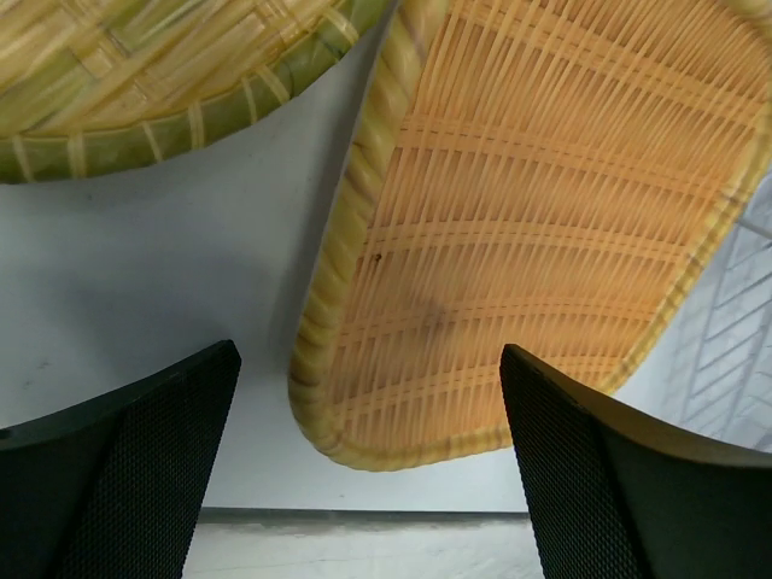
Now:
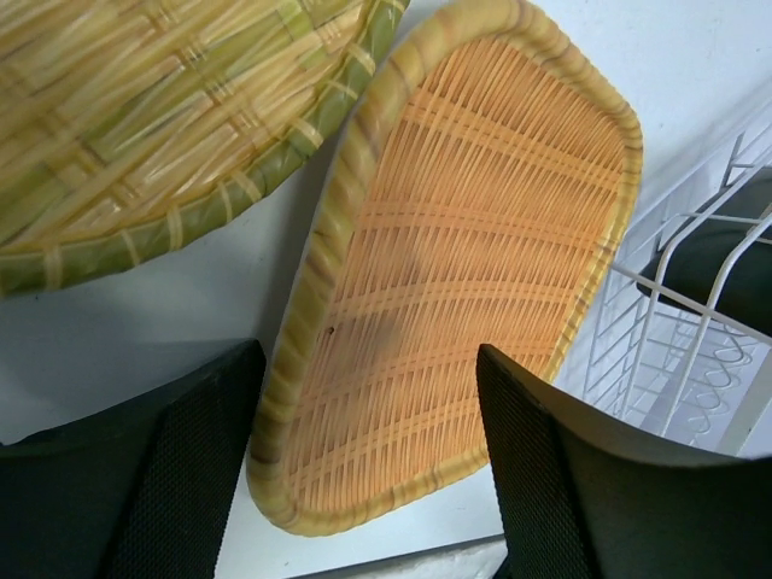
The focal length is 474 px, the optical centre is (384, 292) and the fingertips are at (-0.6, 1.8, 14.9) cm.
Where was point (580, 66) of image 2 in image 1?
out of view
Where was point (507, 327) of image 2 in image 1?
[596, 283]
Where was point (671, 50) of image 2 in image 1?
out of view
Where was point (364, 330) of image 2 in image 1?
[420, 264]
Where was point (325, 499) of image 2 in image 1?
[373, 436]
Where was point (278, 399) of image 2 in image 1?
[316, 321]
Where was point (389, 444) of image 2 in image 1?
[448, 392]
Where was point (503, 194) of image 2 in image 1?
[596, 124]
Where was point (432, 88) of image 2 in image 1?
out of view
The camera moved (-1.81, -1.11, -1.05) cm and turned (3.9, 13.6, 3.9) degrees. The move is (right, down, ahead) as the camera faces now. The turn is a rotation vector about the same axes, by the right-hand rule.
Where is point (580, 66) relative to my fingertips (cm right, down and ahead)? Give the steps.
Match in image 1: out of view, so can't triangulate
Depth ≈ 16.3 cm
Right of the camera ≈ 6.9 cm
Down from the camera ≈ -7.9 cm
Offset = (right, down, depth) - fingertips = (6.9, -7.9, 16.3) - (-0.6, 1.8, 14.9) = (7.5, -9.7, 1.4) cm
Between the fingers? no
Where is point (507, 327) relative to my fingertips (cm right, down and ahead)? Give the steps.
Match in image 1: (596, 283)
Lens distortion: small
Corrected for the turn = (596, 283) rotated by (-3.9, -13.6, -3.9) degrees = (472, 305)
Disparity in x = 472 - 507 = -35 px
Pixels from centre = 472 - 384 = 88 px
Depth = (focal length · move right - pixels from centre · move ahead) / disparity = (474 · (-1.81) - 88 · (-1.05)) / (-35) = (-857.94 - (-92.4)) / (-35) = -765.54 / (-35) = 21.9 cm
Right of the camera = (x - centre x) · depth / focal length = (507 - 384) · 21.9 / 474 = 5.7 cm
Down from the camera = (y - centre y) · depth / focal length = (327 - 292) · 21.9 / 474 = 1.6 cm
Offset = (right, down, depth) - fingertips = (5.7, 1.6, 21.9) - (-0.6, 1.8, 14.9) = (6.3, -0.2, 7.0) cm
Between the fingers? no
